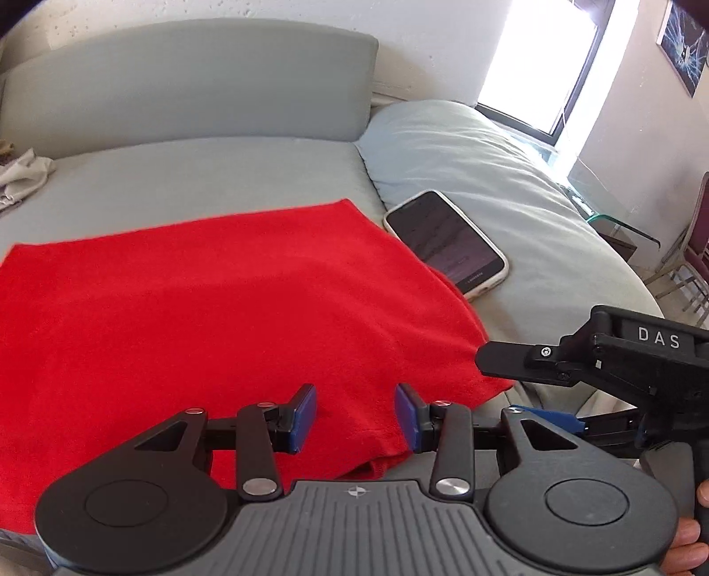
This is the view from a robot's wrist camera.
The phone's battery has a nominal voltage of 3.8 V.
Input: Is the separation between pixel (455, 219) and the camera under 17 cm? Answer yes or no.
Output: no
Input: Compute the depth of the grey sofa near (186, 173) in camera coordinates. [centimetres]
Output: I'd say 37.4 cm.
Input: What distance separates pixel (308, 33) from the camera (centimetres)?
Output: Estimated at 45.1 cm.
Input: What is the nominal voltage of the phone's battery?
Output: The phone's battery has a nominal voltage of 3.8 V.
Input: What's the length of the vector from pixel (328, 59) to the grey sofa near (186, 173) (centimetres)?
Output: roughly 35.6 cm
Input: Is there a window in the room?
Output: Yes, there is a window in the room.
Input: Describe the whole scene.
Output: A red cloth is spread across a light grey padded seat, with a phone lying beside it. A black gripper reaches in from the bottom of the view, and part of a hand shows at the right edge. Behind the seat are white walls, a bright window, a chair and a picture on the wall.
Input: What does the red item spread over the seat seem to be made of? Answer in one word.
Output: Fabric
